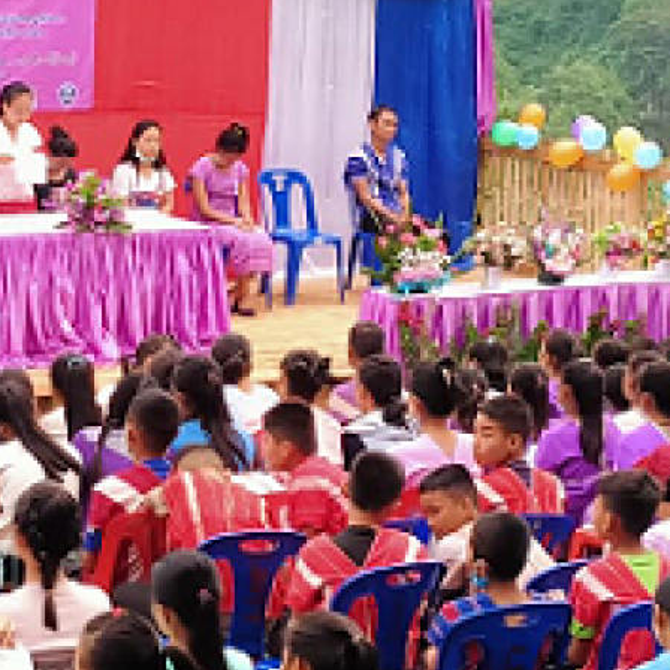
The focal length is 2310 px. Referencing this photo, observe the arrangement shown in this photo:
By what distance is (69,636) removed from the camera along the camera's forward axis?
5443mm

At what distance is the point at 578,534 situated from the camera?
21.1ft

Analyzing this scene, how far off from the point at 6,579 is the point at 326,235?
27.3 feet

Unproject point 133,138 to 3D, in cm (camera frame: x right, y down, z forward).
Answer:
(-114, -112, 1328)

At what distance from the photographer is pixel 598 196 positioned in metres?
14.9

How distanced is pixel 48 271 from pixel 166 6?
147 inches

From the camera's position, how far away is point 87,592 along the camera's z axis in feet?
18.0

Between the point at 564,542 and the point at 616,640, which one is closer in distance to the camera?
the point at 616,640

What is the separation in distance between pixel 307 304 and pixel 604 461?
6.74 metres

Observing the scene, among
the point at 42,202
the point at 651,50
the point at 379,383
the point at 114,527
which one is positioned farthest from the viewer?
the point at 651,50

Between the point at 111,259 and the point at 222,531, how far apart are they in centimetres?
572

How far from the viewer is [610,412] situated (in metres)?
8.26

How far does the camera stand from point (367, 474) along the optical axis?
6165 millimetres

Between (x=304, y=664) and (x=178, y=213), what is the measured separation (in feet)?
35.2

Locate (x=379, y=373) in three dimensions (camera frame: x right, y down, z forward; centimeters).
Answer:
(15, 13, 790)

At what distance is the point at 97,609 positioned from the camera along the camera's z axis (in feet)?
18.0

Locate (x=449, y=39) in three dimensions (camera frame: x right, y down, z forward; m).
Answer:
(0.78, -2.02, 15.79)

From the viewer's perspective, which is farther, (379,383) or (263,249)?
(263,249)

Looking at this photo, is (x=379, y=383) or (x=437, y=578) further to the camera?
(x=379, y=383)

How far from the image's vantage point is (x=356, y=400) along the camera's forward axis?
8.43m

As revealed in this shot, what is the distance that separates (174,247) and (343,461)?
14.6 feet

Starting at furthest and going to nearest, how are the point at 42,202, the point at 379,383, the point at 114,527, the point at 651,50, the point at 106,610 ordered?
the point at 651,50, the point at 42,202, the point at 379,383, the point at 114,527, the point at 106,610

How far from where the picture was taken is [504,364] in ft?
29.4
